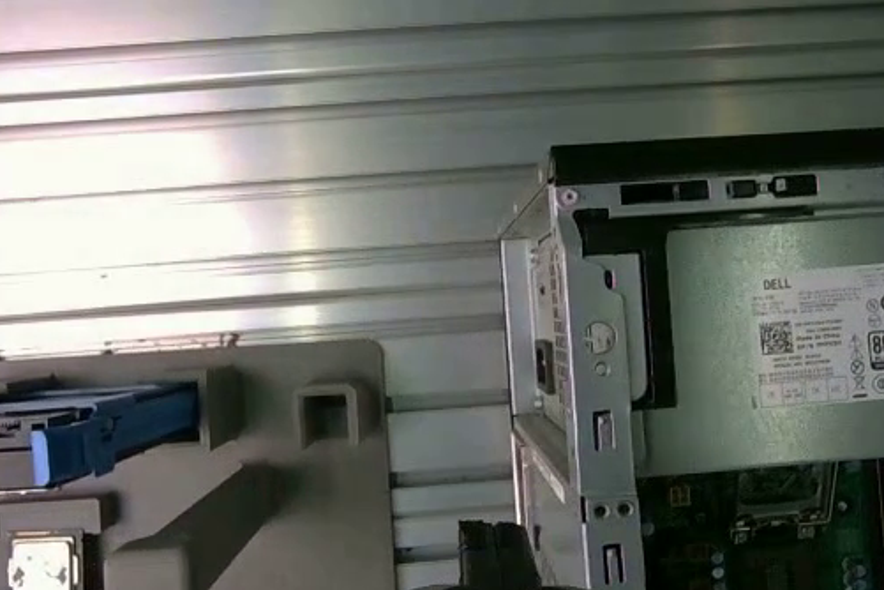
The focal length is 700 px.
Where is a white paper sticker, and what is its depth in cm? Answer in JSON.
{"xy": [870, 332], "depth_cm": 21.9}
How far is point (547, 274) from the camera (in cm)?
31.6
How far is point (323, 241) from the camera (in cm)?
37.5
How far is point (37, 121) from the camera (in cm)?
37.3
